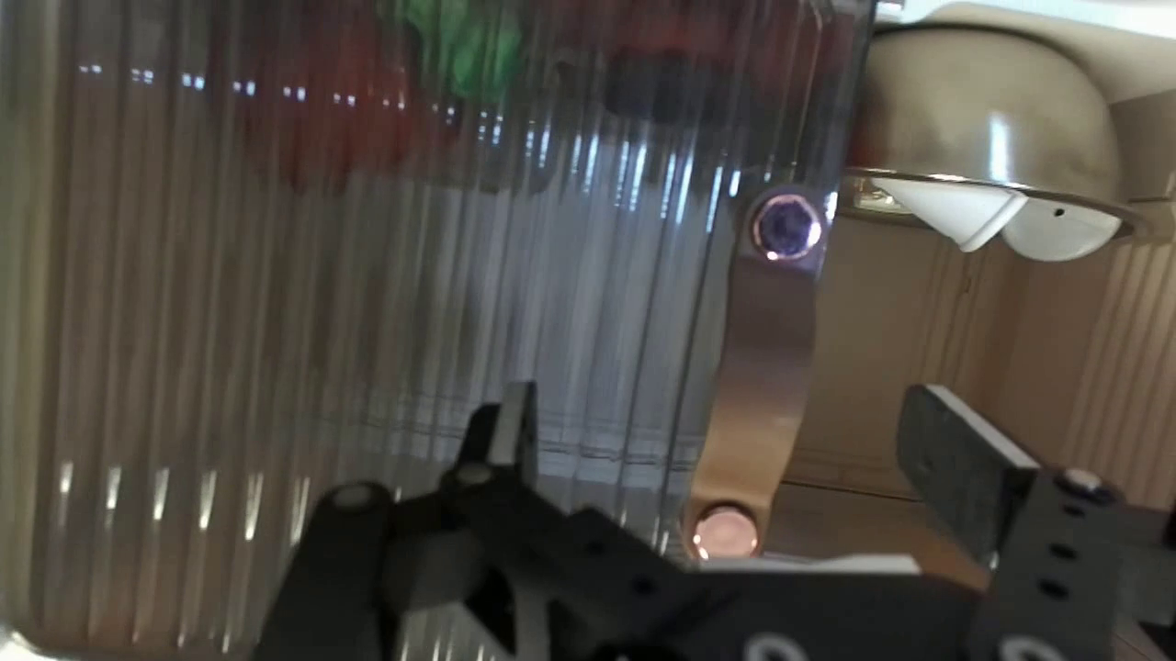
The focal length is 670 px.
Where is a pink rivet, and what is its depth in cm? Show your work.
Location: (725, 532)
Endpoints: (694, 533), (757, 529)
Apparent span = sqrt((757 - 694)**2 + (533 - 529)**2) = 63 px
Actual span ~ 1.5 cm
Depth = focal length * actual span / apparent span = 670 * 1.5 / 63 = 16.0 cm
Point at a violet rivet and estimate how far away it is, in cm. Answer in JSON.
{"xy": [787, 226], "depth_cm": 15.4}
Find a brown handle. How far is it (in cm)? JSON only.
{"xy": [763, 367], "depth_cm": 15.8}
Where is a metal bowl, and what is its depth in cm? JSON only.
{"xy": [982, 110], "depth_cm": 26.9}
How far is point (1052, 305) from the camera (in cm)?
39.1
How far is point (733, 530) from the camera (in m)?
0.165
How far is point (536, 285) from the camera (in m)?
0.167
